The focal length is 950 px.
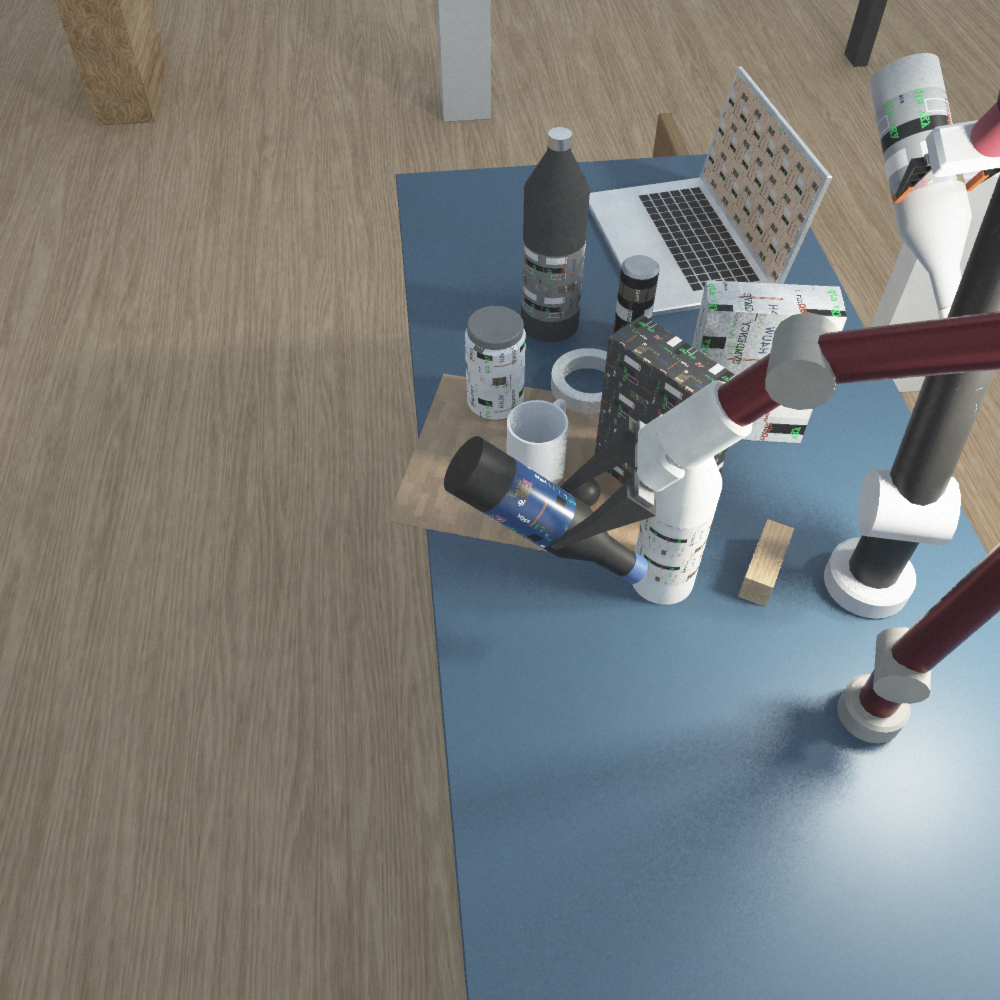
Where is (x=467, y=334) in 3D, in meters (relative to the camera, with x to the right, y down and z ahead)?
(-0.042, -0.216, 1.231)

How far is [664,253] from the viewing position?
1529 millimetres

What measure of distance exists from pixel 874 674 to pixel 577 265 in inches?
26.82

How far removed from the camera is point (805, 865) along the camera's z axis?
934mm

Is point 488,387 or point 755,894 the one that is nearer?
point 755,894

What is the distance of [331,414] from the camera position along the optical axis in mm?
2475

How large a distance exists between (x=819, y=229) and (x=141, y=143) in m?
2.310

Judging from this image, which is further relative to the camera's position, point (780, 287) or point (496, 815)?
point (780, 287)

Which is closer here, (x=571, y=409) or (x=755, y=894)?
(x=755, y=894)

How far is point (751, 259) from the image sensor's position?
1519mm

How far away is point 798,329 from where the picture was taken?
73.5 centimetres

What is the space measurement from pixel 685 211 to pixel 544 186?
0.461 metres

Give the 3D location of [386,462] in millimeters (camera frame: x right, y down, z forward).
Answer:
(-285, -94, 2371)

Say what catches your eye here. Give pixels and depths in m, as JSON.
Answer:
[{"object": "block", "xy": [766, 563], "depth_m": 1.110}]

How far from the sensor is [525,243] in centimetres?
130.7

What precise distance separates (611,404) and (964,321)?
1.745ft

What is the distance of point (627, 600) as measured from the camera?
3.698 feet

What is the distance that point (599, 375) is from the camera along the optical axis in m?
1.368
